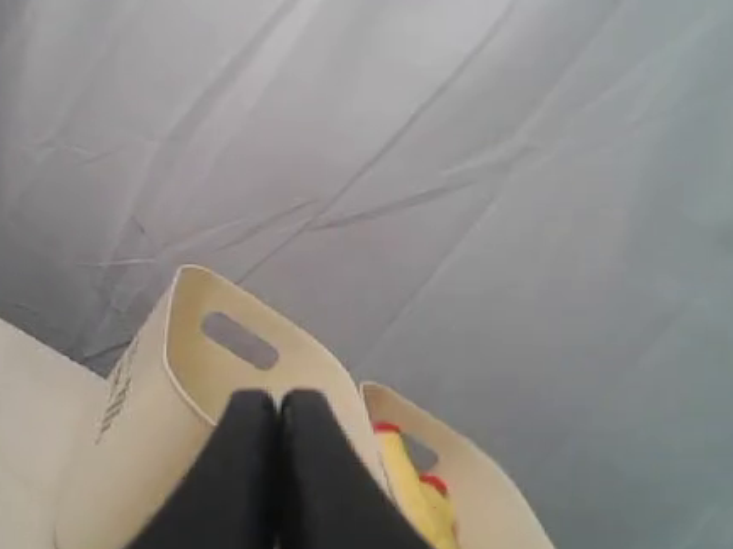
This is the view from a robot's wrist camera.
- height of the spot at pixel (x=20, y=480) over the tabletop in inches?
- 0.0 inches
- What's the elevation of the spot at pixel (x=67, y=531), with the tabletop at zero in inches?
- 0.8 inches
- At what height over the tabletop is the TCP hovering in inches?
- 12.0 inches
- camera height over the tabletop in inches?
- 14.0 inches
